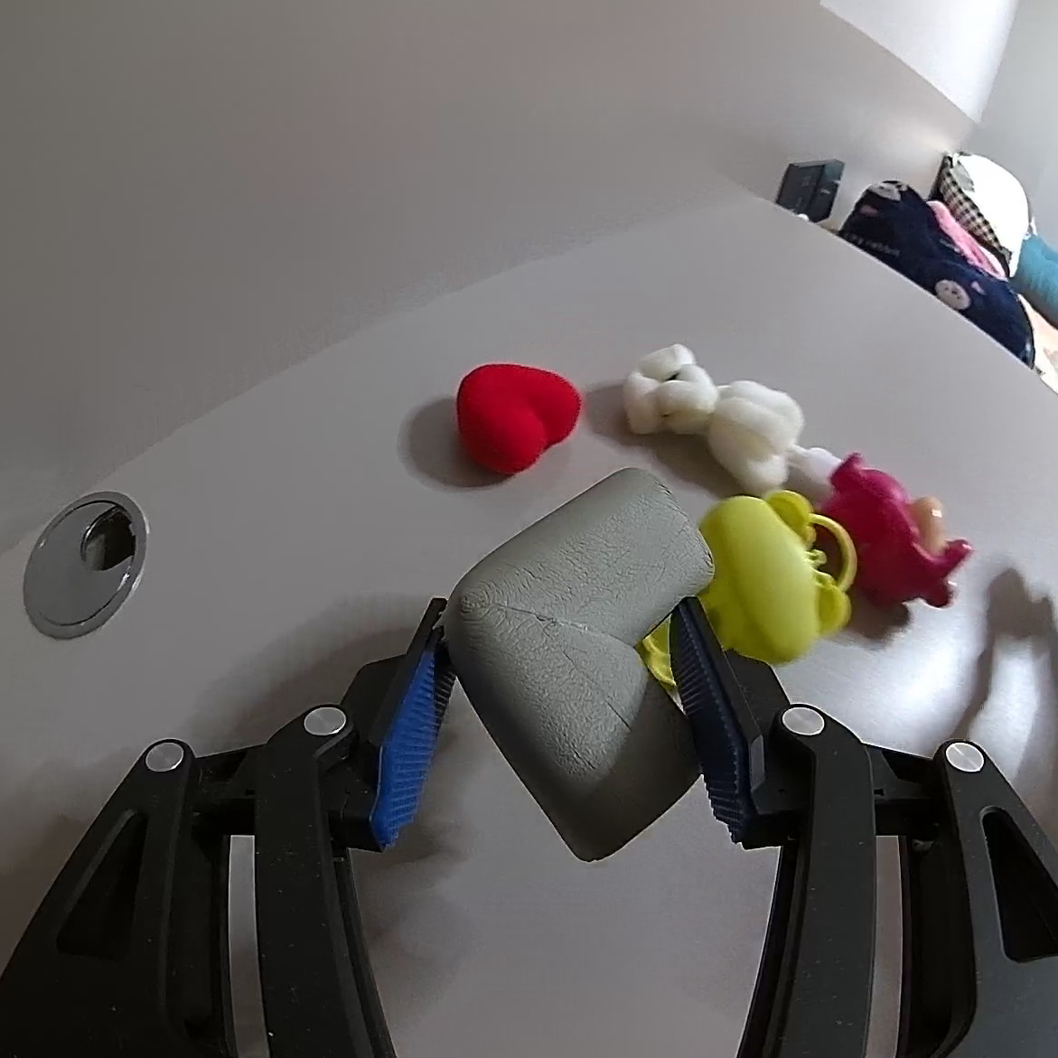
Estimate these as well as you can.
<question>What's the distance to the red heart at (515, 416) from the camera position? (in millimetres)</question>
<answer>198 mm.</answer>
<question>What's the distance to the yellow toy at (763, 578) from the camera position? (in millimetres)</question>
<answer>160 mm.</answer>
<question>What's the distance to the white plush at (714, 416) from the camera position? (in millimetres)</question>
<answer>217 mm.</answer>
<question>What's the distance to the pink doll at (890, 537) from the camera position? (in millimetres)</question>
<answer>177 mm.</answer>
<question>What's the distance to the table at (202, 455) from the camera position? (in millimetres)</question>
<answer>195 mm.</answer>
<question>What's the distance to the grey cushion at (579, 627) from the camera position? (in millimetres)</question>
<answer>101 mm.</answer>
